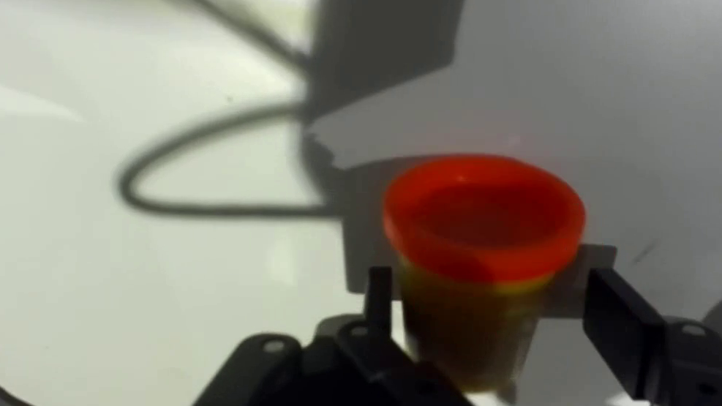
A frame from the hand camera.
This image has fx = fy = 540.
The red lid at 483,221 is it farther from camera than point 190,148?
no

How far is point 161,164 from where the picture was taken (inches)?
approx. 6.8 in

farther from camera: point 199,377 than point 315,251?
yes

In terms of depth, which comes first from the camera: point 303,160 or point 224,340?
point 303,160

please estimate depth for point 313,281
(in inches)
approx. 7.3 in

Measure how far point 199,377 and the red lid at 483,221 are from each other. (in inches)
approx. 5.1 in

